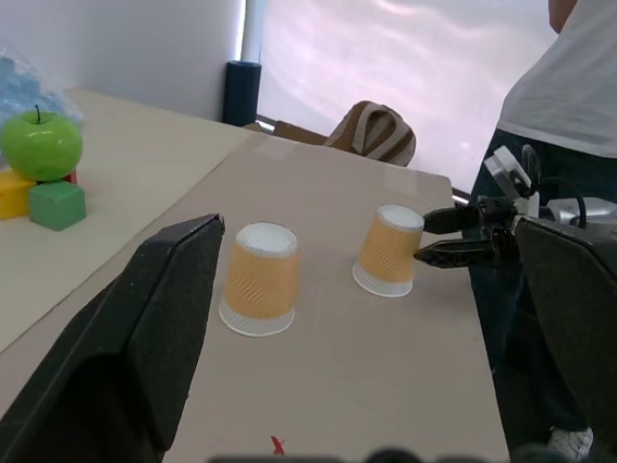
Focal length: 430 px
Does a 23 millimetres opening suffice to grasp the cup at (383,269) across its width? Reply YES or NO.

NO

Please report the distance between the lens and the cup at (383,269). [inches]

18.1

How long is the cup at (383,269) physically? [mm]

101

